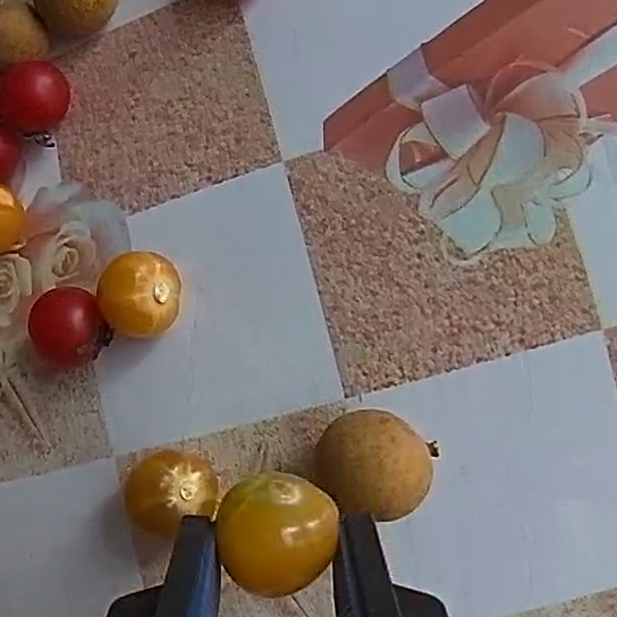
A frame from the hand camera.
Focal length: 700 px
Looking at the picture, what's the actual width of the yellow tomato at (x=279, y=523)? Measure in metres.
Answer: Best guess: 0.020m.
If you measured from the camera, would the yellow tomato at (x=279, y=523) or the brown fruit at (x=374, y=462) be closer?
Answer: The yellow tomato.
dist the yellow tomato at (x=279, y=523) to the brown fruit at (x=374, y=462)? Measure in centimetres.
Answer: approx 4.3cm
